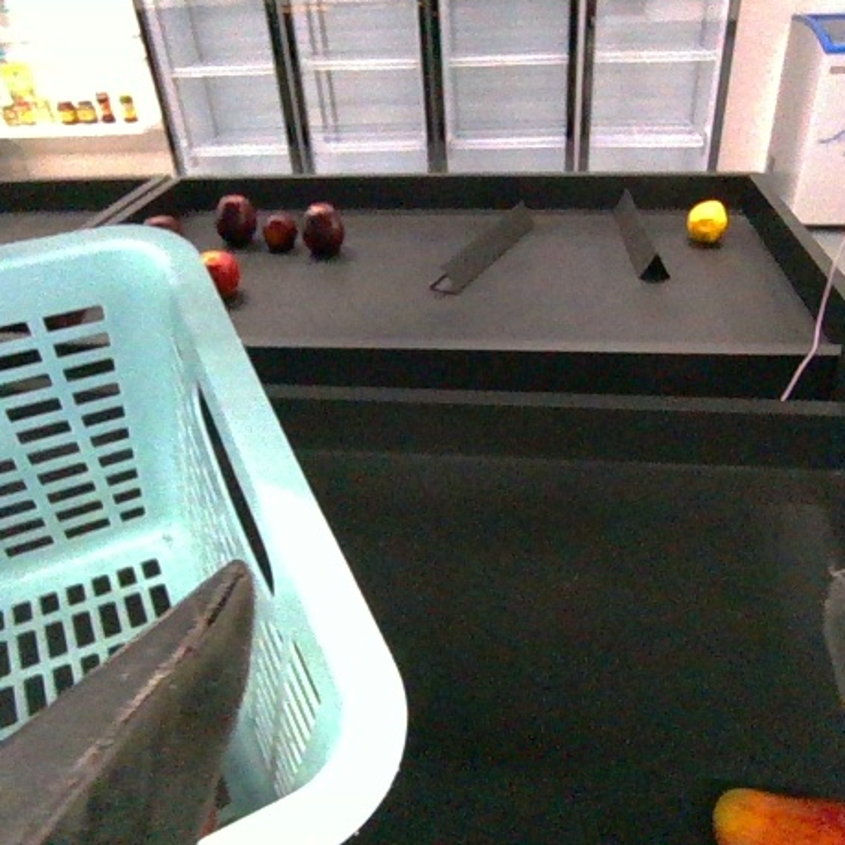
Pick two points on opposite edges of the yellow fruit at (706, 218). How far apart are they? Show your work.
Actual size ≈ 8.6 cm
Opposite edges: (706, 199), (706, 247)
Size in the image = 247 − 199 = 48 px
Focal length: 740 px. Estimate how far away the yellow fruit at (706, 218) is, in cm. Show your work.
Depth = focal length × actual size / size in the image = 740 × 8.6 / 48 = 132.6 cm
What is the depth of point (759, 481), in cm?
76.9
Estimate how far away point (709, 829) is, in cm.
46.4
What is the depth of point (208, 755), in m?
0.085
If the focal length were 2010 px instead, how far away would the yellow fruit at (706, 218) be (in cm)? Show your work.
Depth = focal length × actual size / size in the image = 2010 × 8.6 / 48 = 360.1 cm
